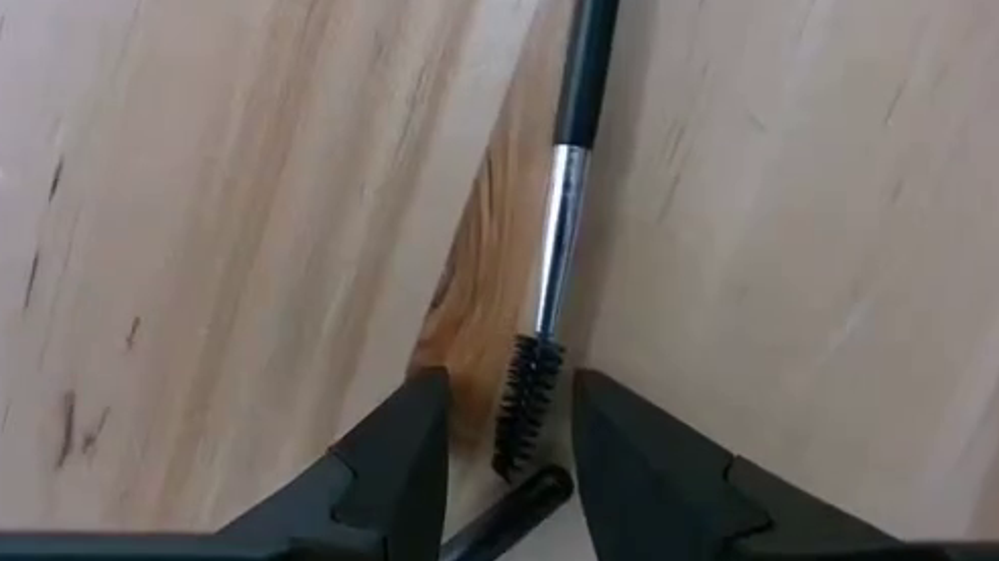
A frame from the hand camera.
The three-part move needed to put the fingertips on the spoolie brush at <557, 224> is 0.005 m right, 0.029 m up and 0.006 m forward.
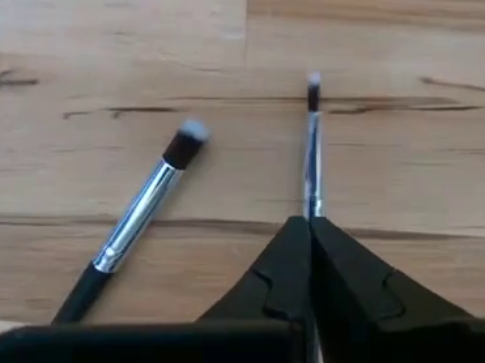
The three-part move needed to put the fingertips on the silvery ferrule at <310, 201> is 0.000 m left, 0.003 m up and 0.011 m forward.
